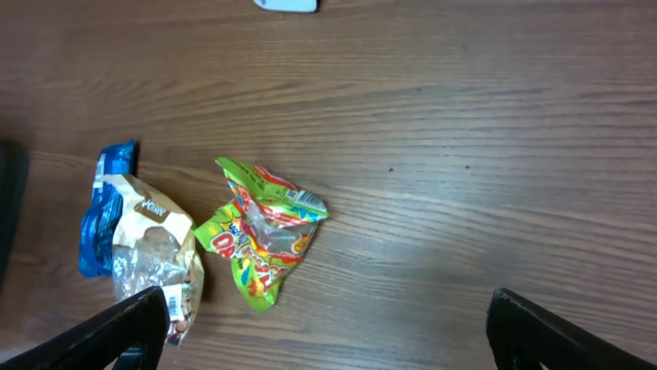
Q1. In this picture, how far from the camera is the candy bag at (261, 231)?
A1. 34.6 cm

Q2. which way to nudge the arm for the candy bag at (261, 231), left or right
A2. left

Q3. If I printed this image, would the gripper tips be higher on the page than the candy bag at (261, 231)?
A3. no

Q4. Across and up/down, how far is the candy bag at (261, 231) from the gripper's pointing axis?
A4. 6.8 cm left and 11.8 cm down

